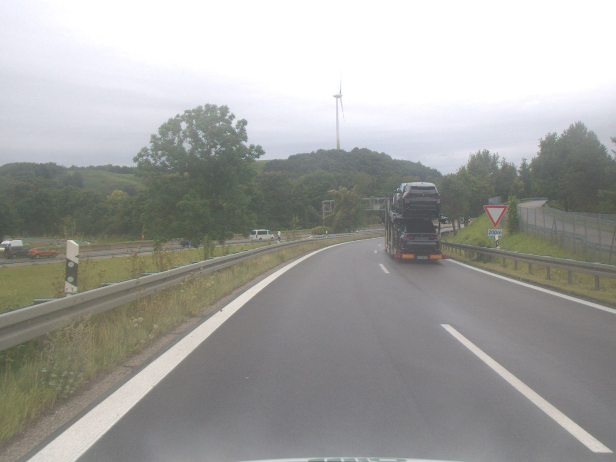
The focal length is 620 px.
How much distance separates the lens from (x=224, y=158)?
51297 millimetres

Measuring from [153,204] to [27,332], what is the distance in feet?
153

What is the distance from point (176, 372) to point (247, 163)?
45253mm

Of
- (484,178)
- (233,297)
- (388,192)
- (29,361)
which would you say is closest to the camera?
(29,361)

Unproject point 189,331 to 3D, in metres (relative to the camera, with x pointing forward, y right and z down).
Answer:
(9.17, -1.73, 1.40)

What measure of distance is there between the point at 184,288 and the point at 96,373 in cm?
619

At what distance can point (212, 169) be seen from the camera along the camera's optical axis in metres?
52.0

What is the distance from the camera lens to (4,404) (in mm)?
4819

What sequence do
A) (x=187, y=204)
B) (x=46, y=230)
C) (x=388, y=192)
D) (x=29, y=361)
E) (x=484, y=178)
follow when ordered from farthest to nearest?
(x=187, y=204)
(x=388, y=192)
(x=484, y=178)
(x=46, y=230)
(x=29, y=361)

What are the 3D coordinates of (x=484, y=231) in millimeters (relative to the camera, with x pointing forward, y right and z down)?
(30173, 8631, 18)

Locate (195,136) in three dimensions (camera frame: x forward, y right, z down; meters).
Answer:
(50.68, -9.17, -7.29)

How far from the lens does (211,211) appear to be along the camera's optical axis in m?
52.5

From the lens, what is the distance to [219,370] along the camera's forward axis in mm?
6741

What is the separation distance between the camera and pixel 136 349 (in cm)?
757

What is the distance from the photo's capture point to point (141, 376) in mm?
6404

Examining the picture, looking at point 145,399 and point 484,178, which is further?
point 484,178

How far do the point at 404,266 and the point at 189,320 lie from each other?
18917 mm

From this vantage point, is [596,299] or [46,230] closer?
[46,230]

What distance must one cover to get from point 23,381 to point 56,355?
3.55 feet

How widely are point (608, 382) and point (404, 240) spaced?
21.4 m

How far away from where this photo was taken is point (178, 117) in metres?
53.7

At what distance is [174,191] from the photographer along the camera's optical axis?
54.1m

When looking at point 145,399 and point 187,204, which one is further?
point 187,204
